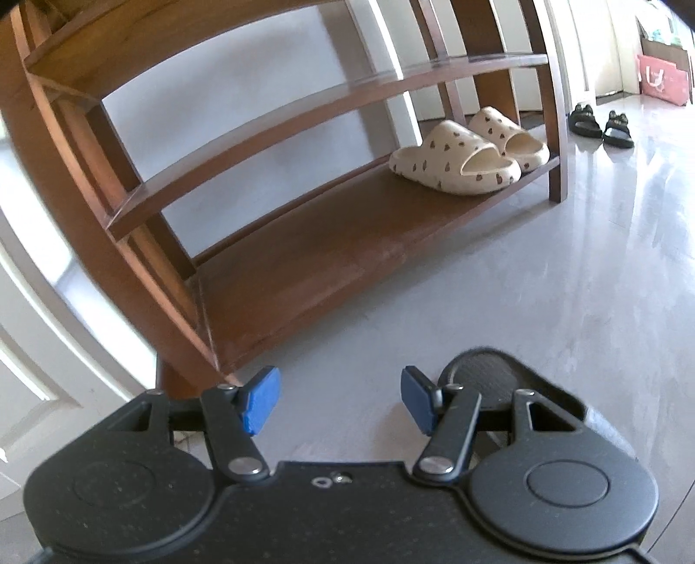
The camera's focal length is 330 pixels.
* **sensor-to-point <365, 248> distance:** 41.2 cm
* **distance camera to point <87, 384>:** 25.9 cm
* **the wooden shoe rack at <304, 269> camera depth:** 42.1 cm
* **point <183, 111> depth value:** 48.3 cm
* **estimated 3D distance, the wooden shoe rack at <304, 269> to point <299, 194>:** 31.7 cm
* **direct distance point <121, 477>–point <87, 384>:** 32.0 cm
